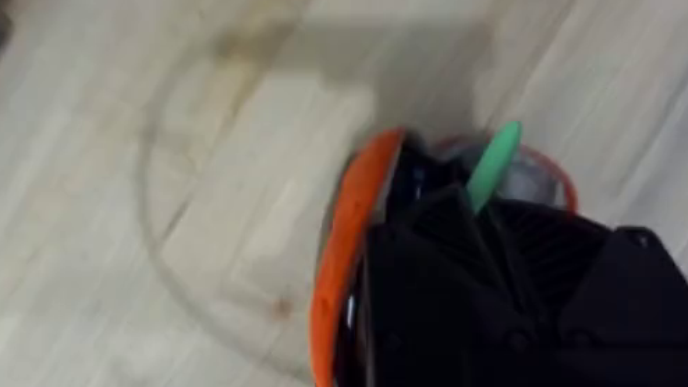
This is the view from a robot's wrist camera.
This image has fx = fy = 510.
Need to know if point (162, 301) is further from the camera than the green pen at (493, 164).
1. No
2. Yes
2. Yes
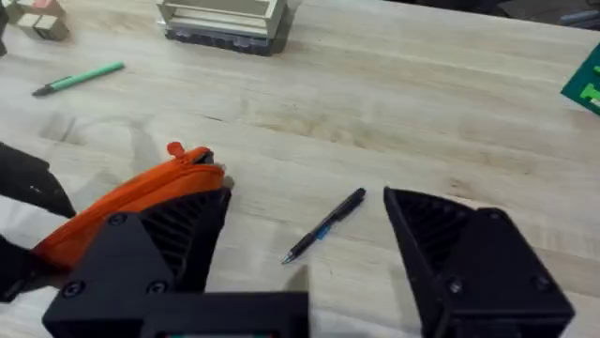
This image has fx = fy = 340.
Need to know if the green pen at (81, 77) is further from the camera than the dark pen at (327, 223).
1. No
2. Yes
2. Yes
